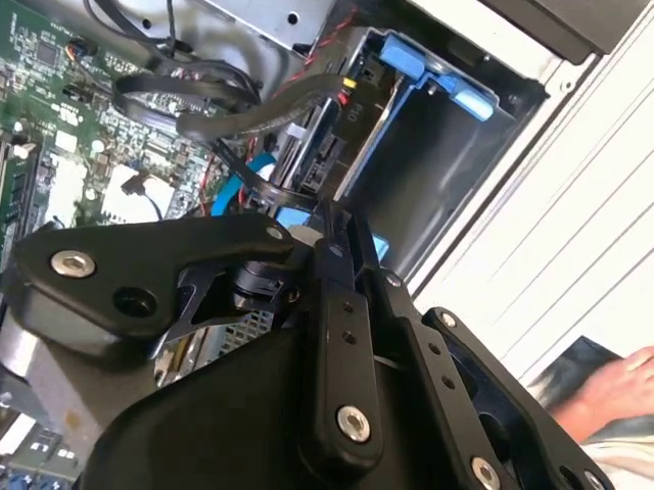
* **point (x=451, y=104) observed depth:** 220mm
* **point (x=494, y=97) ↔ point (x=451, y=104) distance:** 68mm
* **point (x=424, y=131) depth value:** 241mm
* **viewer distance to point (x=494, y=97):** 155mm
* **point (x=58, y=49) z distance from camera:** 268mm
